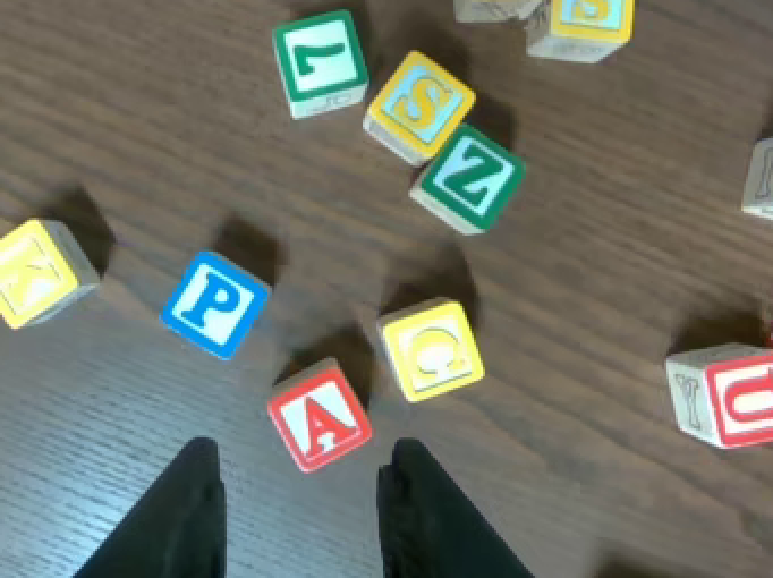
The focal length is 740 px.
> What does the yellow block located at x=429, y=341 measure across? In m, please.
0.031 meters
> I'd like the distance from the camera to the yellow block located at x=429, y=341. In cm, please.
26.6 centimeters
